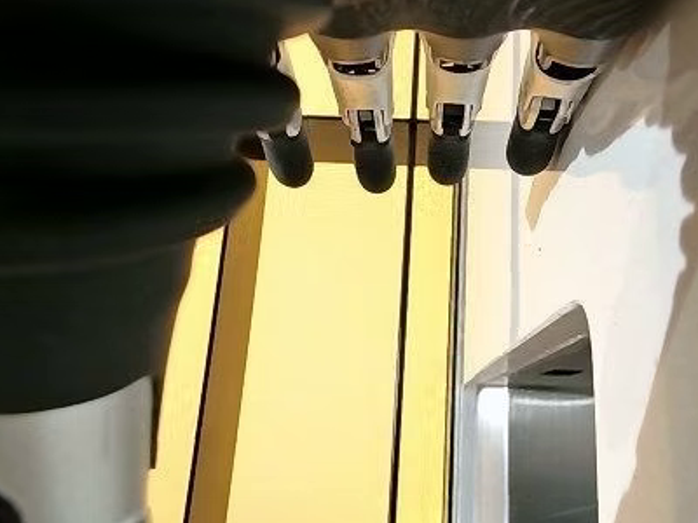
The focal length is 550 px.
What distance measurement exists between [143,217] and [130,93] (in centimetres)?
1.1

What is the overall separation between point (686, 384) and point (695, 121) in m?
0.032

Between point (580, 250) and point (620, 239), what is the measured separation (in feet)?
0.065

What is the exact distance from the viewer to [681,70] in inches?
2.77

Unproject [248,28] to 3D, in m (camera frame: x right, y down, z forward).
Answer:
(-0.009, -0.021, 0.054)

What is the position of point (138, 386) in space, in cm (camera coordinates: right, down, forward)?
(-2.5, 1.5, 6.6)

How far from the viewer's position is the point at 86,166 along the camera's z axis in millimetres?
52

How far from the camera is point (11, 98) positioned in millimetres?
48

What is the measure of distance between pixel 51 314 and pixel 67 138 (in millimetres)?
17

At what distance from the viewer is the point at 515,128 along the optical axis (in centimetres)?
12.7

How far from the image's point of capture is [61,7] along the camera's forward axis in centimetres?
4.8

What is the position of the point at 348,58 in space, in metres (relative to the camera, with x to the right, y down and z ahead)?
(0.000, -0.036, 0.107)

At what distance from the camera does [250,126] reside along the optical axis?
0.196 feet

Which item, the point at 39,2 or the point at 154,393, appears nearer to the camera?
the point at 39,2

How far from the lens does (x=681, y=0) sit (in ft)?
0.232

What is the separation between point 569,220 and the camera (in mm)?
114

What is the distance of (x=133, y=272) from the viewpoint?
5.8 centimetres
